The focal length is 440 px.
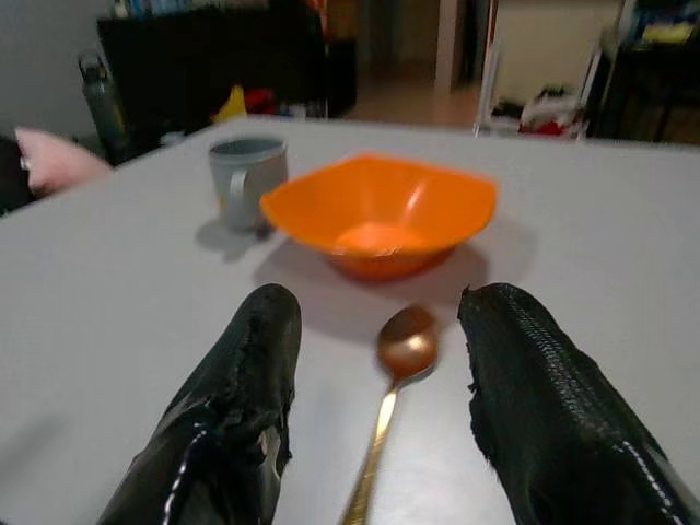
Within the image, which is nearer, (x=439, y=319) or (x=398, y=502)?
(x=398, y=502)

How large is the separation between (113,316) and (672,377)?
386 millimetres

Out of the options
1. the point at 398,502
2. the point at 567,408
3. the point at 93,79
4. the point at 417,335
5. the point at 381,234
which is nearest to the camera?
the point at 567,408

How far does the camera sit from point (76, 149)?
0.884 metres

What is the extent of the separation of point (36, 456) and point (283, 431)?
0.243 meters

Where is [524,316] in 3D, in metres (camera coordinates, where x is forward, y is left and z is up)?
(0.078, -0.030, -0.010)

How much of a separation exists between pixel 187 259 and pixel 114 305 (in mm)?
76

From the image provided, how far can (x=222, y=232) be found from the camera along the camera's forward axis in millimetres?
448

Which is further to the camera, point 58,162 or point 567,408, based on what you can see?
point 58,162

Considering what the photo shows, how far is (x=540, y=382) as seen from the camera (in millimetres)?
66

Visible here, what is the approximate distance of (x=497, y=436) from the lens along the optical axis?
7.8cm

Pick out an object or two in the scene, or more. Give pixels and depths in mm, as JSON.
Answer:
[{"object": "spoon", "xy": [394, 378], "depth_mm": 275}]

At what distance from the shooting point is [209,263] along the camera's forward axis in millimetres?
400

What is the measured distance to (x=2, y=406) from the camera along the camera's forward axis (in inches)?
10.59

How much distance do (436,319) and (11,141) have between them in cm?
90.9

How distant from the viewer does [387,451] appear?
23.4 centimetres

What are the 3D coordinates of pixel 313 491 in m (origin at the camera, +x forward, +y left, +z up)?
(0.216, 0.019, -0.114)

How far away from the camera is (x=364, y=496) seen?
214 millimetres
